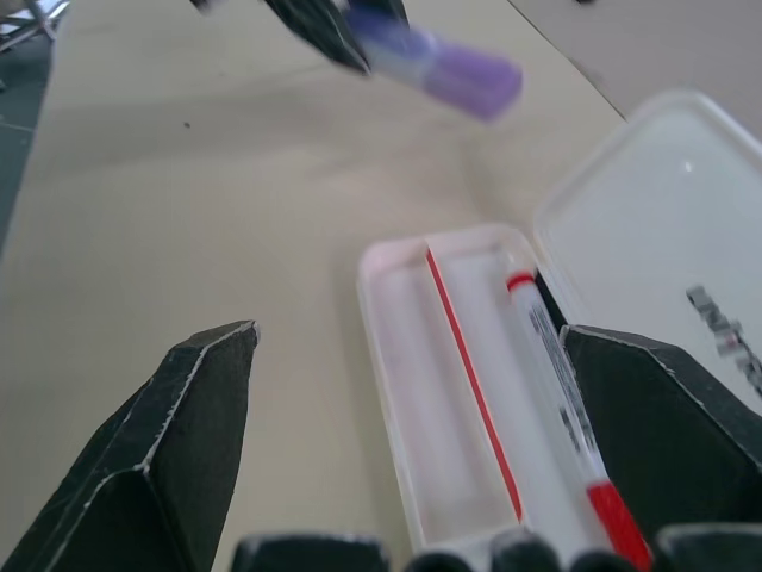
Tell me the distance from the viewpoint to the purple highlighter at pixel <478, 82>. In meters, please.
The depth is 0.213 meters.
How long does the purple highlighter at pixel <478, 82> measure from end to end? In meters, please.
I'd guess 0.088 meters.
